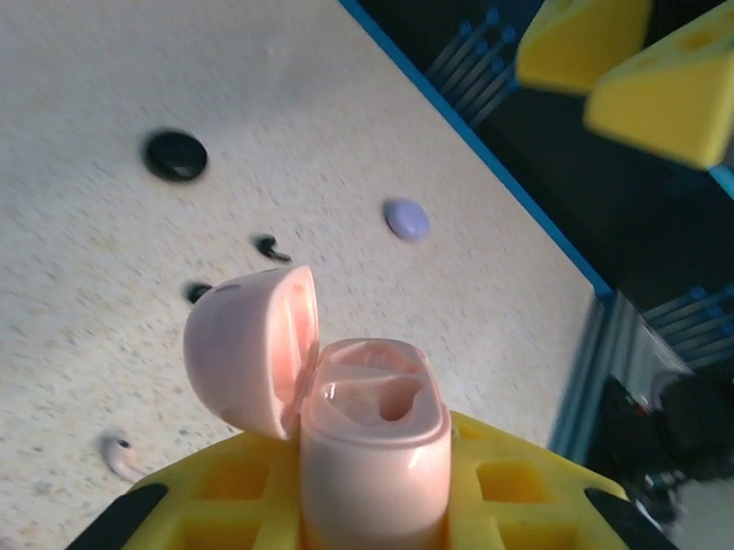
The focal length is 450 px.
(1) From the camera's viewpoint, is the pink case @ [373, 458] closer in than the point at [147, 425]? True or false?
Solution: true
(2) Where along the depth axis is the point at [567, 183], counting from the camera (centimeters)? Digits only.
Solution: 70.8
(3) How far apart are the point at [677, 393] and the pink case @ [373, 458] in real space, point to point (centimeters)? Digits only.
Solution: 49.5
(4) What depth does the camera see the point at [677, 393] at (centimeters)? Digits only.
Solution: 43.2
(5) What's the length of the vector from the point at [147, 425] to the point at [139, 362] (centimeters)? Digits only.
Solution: 4.0
